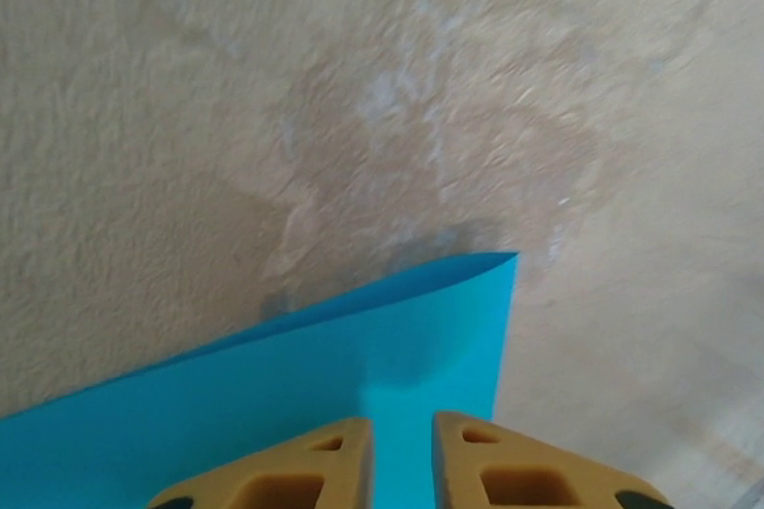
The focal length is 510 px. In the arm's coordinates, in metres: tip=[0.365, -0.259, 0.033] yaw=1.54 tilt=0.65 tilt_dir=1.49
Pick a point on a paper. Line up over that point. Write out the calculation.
Paper: at (404, 349)
Spot straight below the gripper: (361, 395)
Error right in the image ≈ 0.011 m
Error up in the image ≈ 0.007 m
Image right, in the arm's axes = (cos(yaw), sin(yaw)) = (cos(1.54), sin(1.54)) = (0.031, 1.000)
Image up, in the arm's axes = (-sin(yaw), cos(yaw)) = (-1.000, 0.031)
Move = error right × image right + error up × image up = 0.011 × (0.031, 1.000) + 0.007 × (-1.000, 0.031) = (-0.007, 0.011) m
Target = tip + move = (0.365, -0.259) + (-0.007, 0.011) = (0.358, -0.248) m
Distance to move = √((-0.007)² + 0.011²) = 0.013 m
Lined up to begin with (within 0.02 m)? 0.013 < 0.02, so yes
